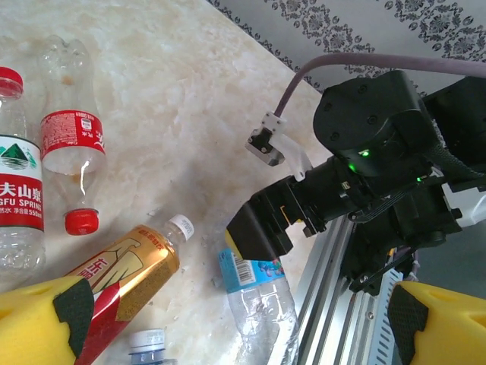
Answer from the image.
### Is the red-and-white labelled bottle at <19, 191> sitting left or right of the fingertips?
left

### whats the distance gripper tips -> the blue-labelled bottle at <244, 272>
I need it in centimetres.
23.3 cm

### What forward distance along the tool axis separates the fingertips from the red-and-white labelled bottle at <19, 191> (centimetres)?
16.5 cm

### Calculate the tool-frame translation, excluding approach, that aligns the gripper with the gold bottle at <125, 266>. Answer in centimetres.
left by 10.2 cm, then down by 11.0 cm

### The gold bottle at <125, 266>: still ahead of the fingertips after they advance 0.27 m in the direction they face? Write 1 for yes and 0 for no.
0

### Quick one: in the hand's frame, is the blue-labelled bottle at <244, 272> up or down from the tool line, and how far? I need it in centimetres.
down by 15.2 cm

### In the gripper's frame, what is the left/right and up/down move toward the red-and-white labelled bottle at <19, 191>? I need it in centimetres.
left by 19.8 cm, then down by 4.9 cm

